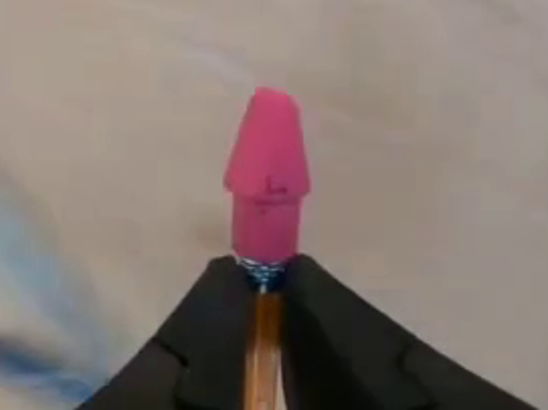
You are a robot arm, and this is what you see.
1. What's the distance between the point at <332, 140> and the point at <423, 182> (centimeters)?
about 2.5 centimeters
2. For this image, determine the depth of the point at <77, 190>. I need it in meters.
about 0.174 meters
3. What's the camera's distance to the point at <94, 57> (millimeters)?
about 167 millimeters
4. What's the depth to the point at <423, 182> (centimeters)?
about 16.7 centimeters
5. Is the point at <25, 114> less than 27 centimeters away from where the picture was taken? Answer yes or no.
yes
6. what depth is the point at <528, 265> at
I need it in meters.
about 0.169 meters
